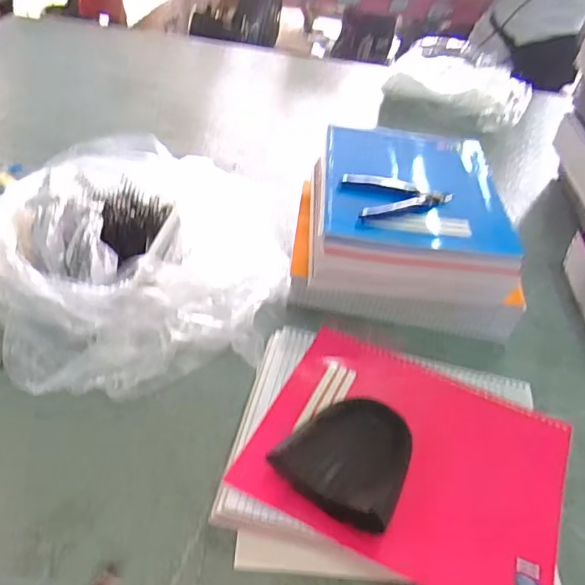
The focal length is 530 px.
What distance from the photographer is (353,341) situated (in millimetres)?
539

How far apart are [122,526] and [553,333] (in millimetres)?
508

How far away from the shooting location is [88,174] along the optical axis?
66.9 centimetres

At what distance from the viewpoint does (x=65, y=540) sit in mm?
389

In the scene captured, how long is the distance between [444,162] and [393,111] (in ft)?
1.503

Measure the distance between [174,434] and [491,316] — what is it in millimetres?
345

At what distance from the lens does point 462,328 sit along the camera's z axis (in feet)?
1.848

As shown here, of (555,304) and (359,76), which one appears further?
(359,76)

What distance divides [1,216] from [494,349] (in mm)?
531

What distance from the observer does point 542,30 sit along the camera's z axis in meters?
1.686

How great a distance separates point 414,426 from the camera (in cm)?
46.6

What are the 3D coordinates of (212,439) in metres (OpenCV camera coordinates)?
(-0.070, 0.130, 0.467)

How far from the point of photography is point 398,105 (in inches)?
42.59

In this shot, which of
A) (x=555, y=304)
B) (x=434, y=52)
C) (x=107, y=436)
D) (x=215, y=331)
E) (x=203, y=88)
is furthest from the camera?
(x=434, y=52)

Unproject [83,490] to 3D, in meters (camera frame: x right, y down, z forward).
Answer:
(-0.165, 0.156, 0.417)

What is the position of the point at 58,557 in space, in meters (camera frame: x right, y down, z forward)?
(-0.168, 0.190, 0.380)

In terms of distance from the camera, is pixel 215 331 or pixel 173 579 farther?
pixel 215 331

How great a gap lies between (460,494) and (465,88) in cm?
95.7

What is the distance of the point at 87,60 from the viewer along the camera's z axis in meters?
1.050

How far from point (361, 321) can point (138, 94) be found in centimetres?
68.1

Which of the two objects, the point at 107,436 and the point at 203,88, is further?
the point at 203,88

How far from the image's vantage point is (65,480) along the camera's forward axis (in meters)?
0.420

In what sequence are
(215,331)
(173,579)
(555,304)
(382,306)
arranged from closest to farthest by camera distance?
(173,579) < (215,331) < (382,306) < (555,304)
